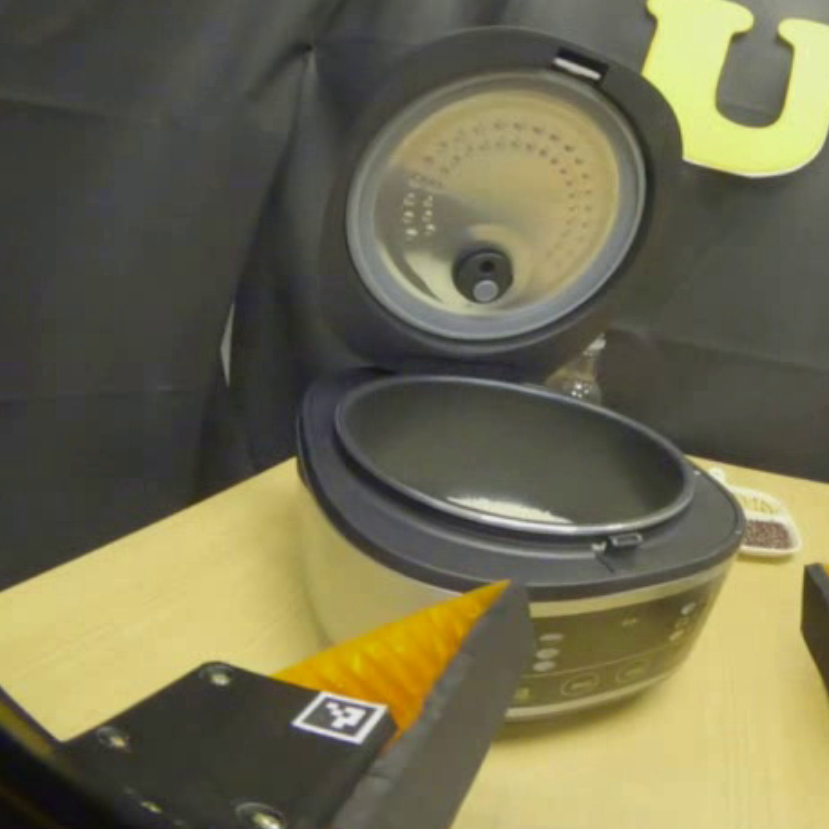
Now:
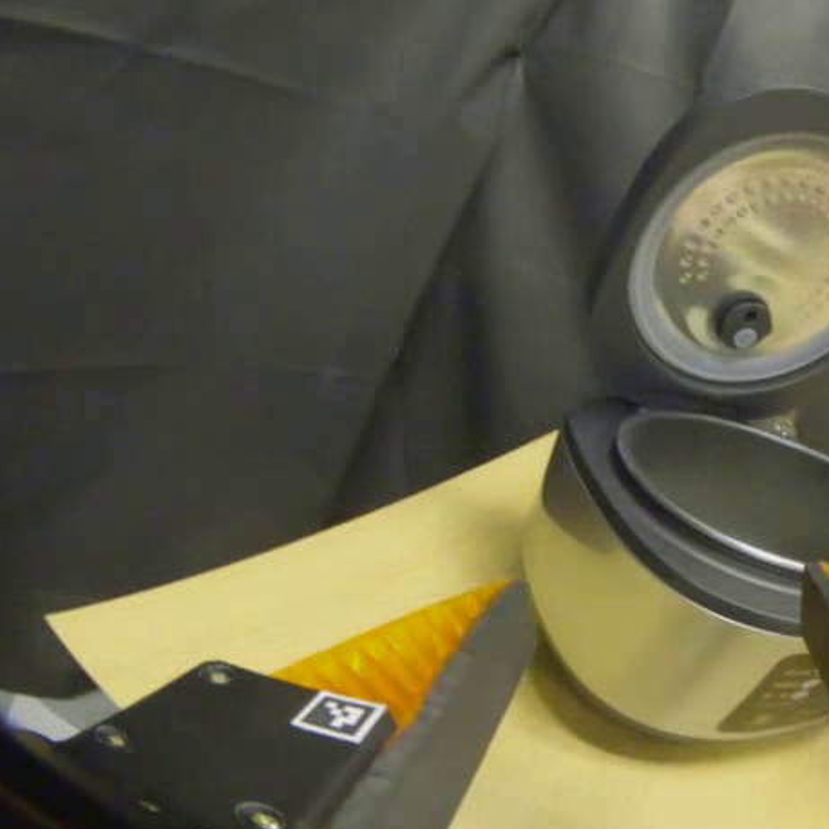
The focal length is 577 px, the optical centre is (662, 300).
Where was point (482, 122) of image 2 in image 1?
[275, 118]
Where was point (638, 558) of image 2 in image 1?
[329, 513]
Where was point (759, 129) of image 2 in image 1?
[456, 73]
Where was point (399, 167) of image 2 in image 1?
[196, 173]
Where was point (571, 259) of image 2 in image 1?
hidden
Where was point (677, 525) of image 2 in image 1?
[374, 479]
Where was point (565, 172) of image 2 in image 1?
hidden
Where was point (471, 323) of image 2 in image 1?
[290, 321]
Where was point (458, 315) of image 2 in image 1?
[277, 316]
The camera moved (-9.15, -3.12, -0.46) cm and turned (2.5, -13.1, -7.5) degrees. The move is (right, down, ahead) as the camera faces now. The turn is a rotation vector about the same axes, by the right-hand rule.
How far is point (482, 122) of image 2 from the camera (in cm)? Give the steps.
Match in image 1: (275, 118)
Lens distortion: too large to triangulate
Depth by eye ≈ 81.9 cm
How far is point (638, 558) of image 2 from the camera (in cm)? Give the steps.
Match in image 1: (329, 513)
Lens distortion: too large to triangulate
Depth by eye ≈ 22.2 cm
